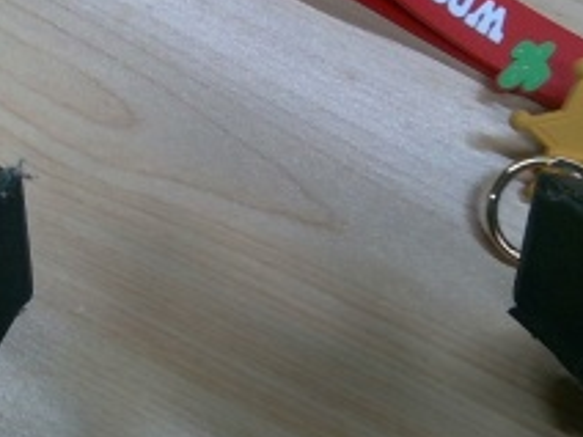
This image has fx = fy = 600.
Prompt: Compute the norm of the vector from pixel (221, 130) to pixel (26, 353). In cm, please.
Response: 6.2 cm

Prompt: Quick sanity check: pixel (221, 130) more than 6.2 cm out from the camera? Answer yes or no.
Response: yes

Prompt: For this image, determine the depth of pixel (26, 353). In cm, please.
Response: 11.8 cm

Prompt: How far do you reckon pixel (182, 320) is from pixel (15, 138)? In cm, please.
Response: 5.3 cm

